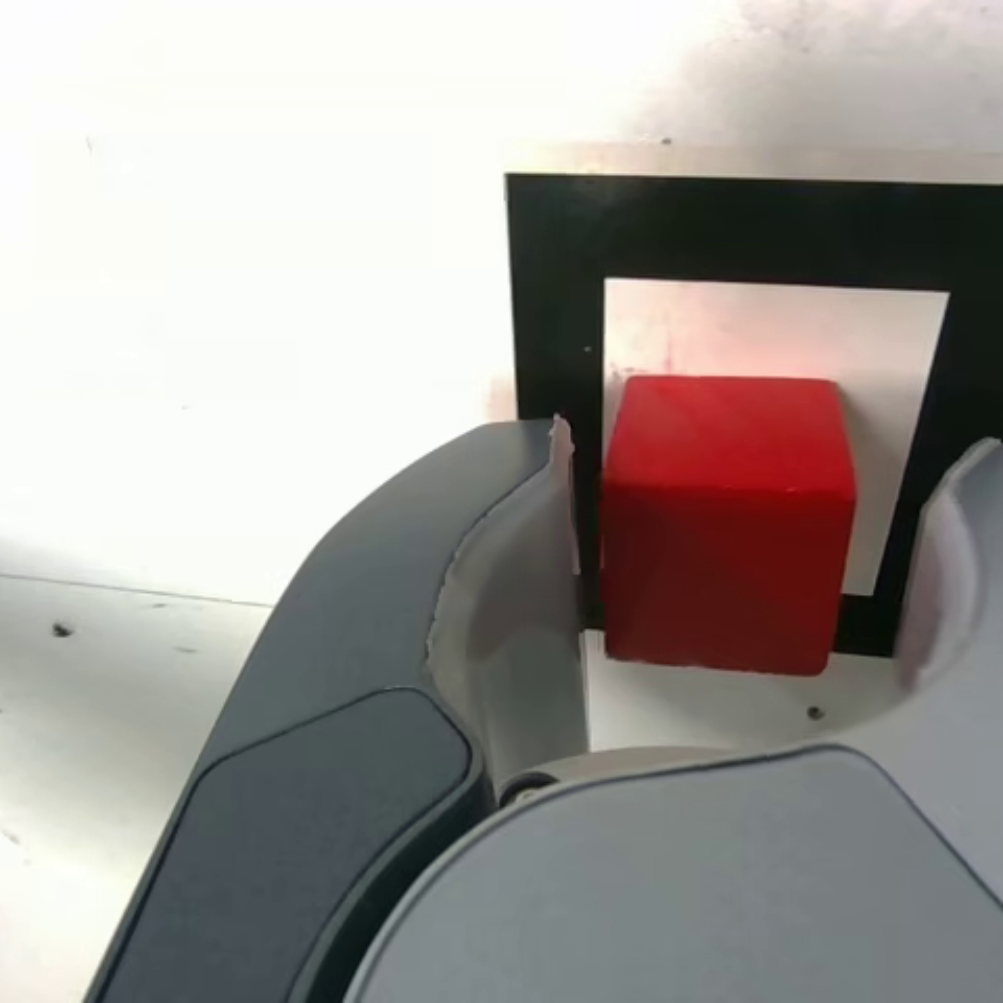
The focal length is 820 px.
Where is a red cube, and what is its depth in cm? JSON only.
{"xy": [726, 469], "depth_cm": 12.9}
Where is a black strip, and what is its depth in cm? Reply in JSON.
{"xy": [991, 245], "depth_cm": 13.8}
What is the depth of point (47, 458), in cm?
20.0
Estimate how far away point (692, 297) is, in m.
0.151
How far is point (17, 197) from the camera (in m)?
0.163
